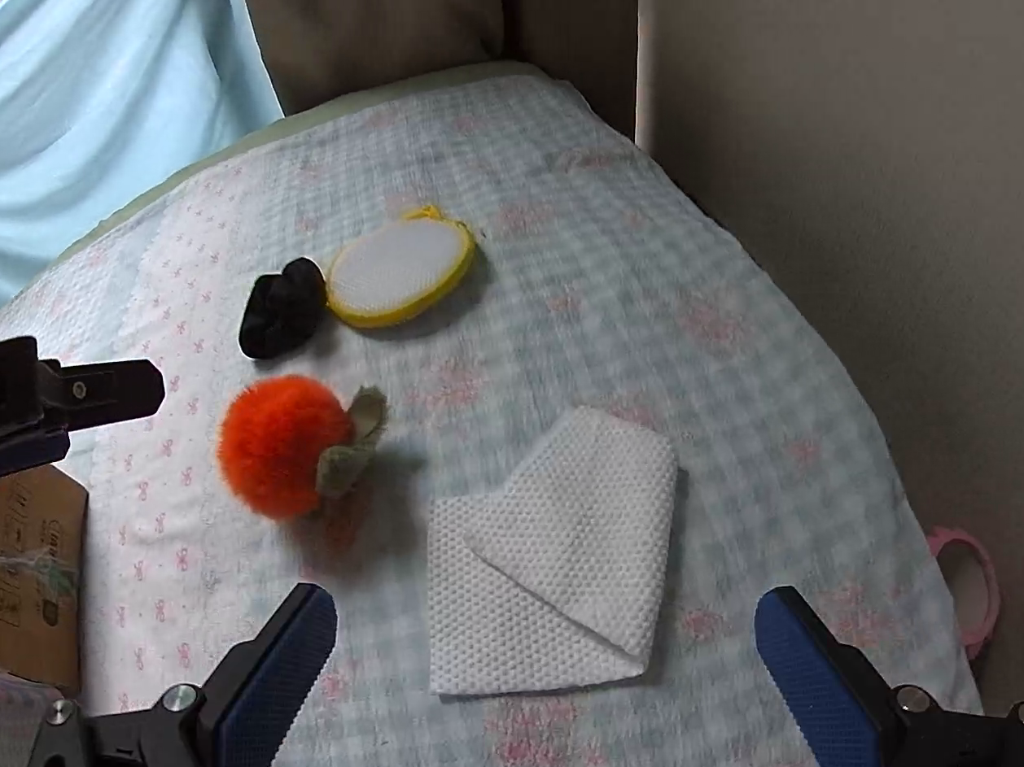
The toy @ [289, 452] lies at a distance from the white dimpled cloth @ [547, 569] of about 13.0cm.
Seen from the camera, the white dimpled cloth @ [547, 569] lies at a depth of 21.9cm.
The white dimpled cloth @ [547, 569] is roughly 11.2cm across.
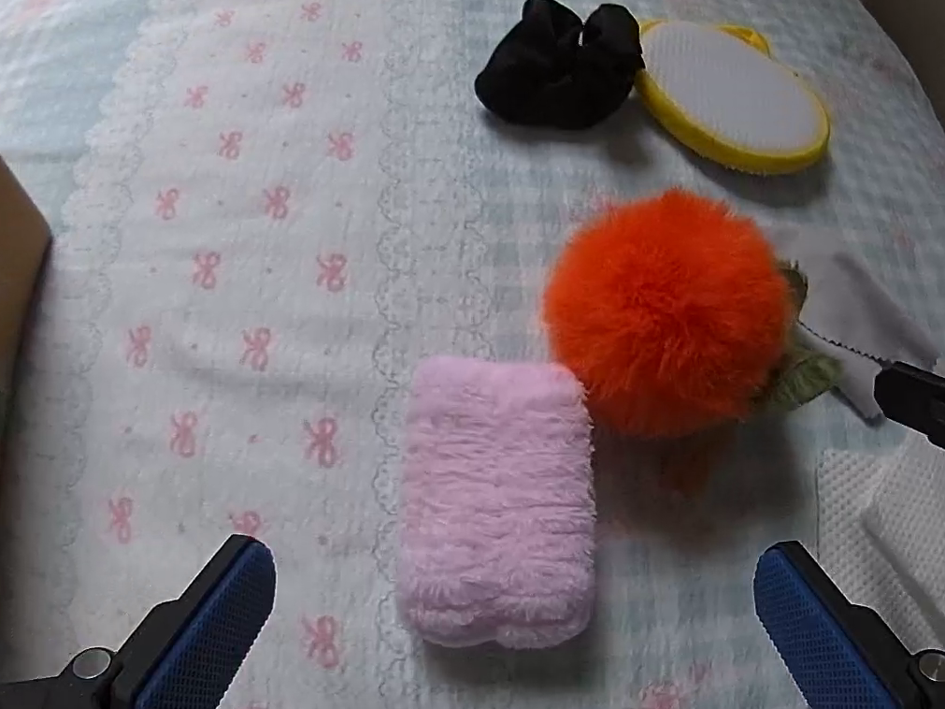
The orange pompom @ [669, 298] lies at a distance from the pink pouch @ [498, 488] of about 6.3cm.
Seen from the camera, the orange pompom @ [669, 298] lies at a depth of 14.0cm.
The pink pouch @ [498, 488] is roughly 4.8cm across.
